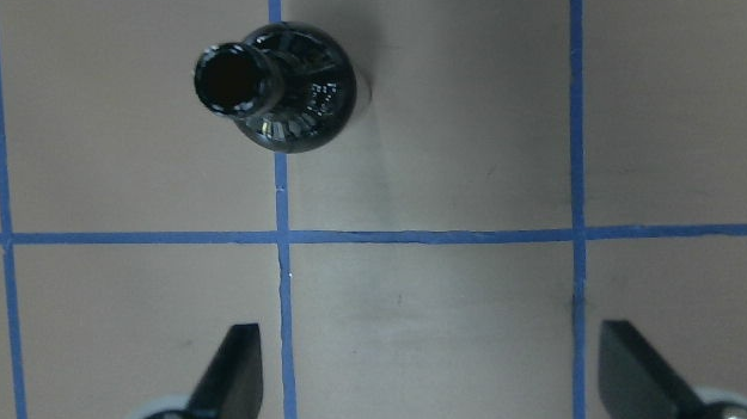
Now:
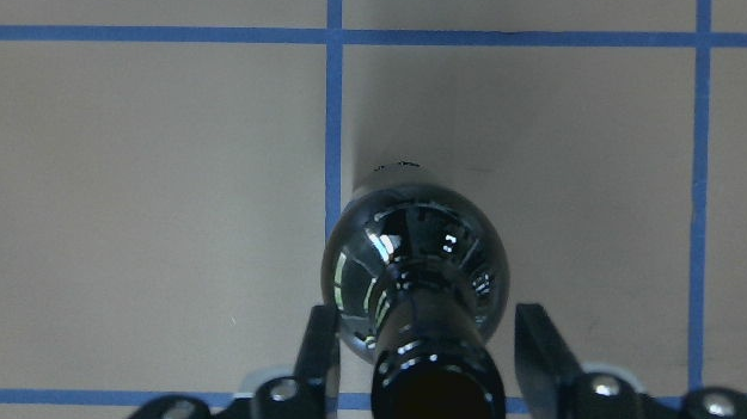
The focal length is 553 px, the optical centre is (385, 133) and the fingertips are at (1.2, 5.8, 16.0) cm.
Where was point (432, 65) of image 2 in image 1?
out of view
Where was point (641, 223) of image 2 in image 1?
[528, 87]
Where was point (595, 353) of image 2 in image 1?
[493, 195]
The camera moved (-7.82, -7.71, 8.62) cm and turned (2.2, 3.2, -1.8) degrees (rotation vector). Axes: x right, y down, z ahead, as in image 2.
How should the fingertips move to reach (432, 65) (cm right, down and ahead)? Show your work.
Match in image 1: out of view, so can't triangulate
Estimated depth ≈ 36.0 cm
Right of the camera = (x − centre x) × depth ÷ focal length = (432 − 385) × 36.0 ÷ 553 = 3.1 cm
Down from the camera = (y − centre y) × depth ÷ focal length = (65 − 133) × 36.0 ÷ 553 = -4.4 cm
Offset = (right, down, depth) − fingertips = (3.1, -4.4, 36.0) − (1.2, 5.8, 16.0) = (1.9, -10.2, 20.0) cm
Between the fingers? no
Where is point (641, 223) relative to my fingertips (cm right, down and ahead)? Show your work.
Match in image 1: (528, 87)
Lens distortion: small
With the camera's turn undone = (528, 87) rotated by (-2.2, -3.2, 1.8) degrees = (496, 113)
Shift in x = 496 − 641 = -145 px
Pixels from centre = 496 − 385 = 111 px
Depth = (focal length × move right − pixels from centre × move ahead) ÷ shift = (553 × (-7.82) − 111 × 8.62) ÷ (-145) = (-4324.46 − 956.82) ÷ (-145) = -5281.28 ÷ (-145) = 36.4 cm
Right of the camera = (x − centre x) × depth ÷ focal length = (641 − 385) × 36.4 ÷ 553 = 16.9 cm
Down from the camera = (y − centre y) × depth ÷ focal length = (223 − 133) × 36.4 ÷ 553 = 5.9 cm
Offset = (right, down, depth) − fingertips = (16.9, 5.9, 36.4) − (1.2, 5.8, 16.0) = (15.7, 0.1, 20.4) cm
Between the fingers? no
